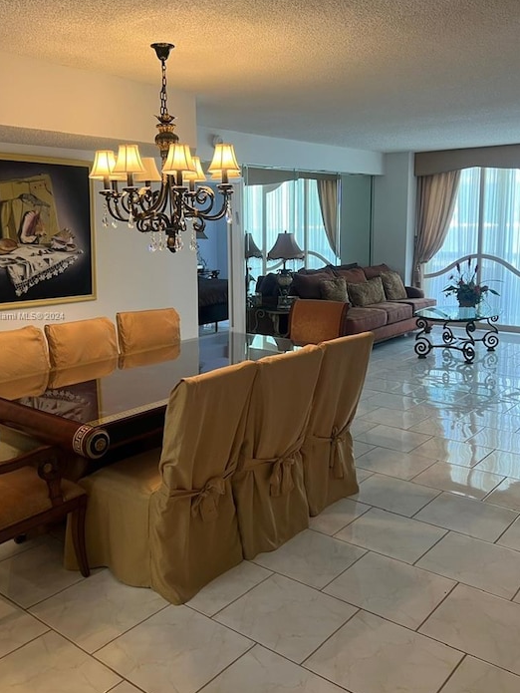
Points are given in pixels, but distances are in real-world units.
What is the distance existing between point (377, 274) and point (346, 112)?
3.47 metres

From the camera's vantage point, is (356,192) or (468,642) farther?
(356,192)

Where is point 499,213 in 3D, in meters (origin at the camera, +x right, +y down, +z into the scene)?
(3.39, -1.88, 8.79)

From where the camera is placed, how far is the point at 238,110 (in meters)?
5.58

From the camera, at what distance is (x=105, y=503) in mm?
2832

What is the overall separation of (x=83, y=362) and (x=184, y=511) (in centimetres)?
150

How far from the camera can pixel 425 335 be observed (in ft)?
27.9

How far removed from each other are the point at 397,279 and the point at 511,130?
2.66 m

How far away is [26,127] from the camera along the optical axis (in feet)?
12.3

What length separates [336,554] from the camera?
3.04m

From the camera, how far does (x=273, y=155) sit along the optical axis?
7658 mm

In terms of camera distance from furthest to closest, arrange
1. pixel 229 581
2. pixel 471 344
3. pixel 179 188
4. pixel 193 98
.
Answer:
1. pixel 471 344
2. pixel 193 98
3. pixel 179 188
4. pixel 229 581

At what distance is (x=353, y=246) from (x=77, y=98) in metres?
6.24

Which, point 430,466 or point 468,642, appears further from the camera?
point 430,466

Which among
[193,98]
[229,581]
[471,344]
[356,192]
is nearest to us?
[229,581]

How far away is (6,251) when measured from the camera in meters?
4.31

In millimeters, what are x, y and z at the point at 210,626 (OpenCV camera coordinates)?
(-195, 1099, 2511)

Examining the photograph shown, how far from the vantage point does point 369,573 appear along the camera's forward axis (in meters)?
2.89

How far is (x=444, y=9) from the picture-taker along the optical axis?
2895 millimetres

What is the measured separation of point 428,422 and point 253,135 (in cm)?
412

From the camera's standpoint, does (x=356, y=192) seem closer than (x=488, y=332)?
No

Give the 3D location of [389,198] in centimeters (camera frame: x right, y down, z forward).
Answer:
(200, -228, 959)

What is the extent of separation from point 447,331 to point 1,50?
591cm
